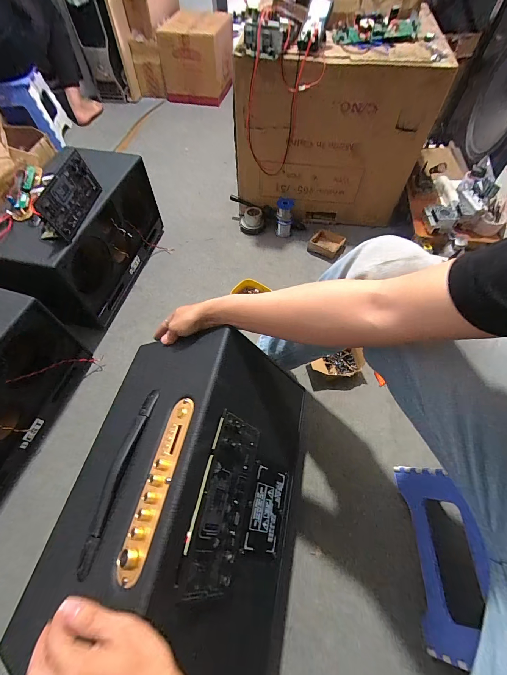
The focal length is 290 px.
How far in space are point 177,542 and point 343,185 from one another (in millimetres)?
1167

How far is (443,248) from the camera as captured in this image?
3.277 ft

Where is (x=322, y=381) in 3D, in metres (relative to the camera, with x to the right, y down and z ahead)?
(0.192, 0.124, 0.821)

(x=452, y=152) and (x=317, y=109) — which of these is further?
(x=452, y=152)

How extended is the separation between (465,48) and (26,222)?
2.132m

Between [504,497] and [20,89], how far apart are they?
2170 mm

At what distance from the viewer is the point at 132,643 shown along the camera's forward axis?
268 millimetres

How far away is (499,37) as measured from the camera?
1202 millimetres

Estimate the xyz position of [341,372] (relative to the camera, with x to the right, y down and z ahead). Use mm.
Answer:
(243, 98, 811)

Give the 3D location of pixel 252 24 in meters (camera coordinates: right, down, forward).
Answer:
(-0.002, -0.806, 0.757)

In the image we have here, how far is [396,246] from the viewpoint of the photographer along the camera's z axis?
40.4cm

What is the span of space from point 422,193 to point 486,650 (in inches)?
49.02

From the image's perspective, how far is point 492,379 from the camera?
360 mm

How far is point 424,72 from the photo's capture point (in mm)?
806

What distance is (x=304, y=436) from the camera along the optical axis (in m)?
0.756

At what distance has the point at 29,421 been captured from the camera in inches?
28.68

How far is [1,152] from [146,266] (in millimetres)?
503

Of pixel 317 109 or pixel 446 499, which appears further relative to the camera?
pixel 317 109

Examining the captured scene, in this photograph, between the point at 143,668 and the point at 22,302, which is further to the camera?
the point at 22,302

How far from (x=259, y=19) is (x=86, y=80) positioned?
5.126 ft

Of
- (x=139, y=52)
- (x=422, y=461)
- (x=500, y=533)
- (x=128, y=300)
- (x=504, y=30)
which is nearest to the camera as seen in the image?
(x=500, y=533)

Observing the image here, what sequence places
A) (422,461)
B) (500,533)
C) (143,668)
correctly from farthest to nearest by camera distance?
(422,461) → (500,533) → (143,668)

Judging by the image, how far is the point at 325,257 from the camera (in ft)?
3.606
